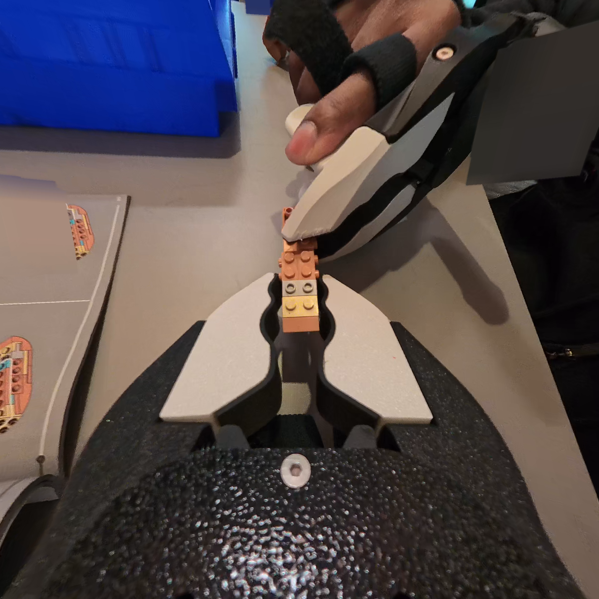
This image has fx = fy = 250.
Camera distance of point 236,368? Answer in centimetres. Estimated at 7.4 centimetres.
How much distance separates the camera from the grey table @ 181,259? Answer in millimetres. Close to 184 millimetres.
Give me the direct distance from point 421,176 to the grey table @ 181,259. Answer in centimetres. The distance is about 17.0 centimetres.
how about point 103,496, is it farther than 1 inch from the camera yes
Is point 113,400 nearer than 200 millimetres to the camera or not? yes
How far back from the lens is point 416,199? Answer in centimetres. Close to 17.5 centimetres.
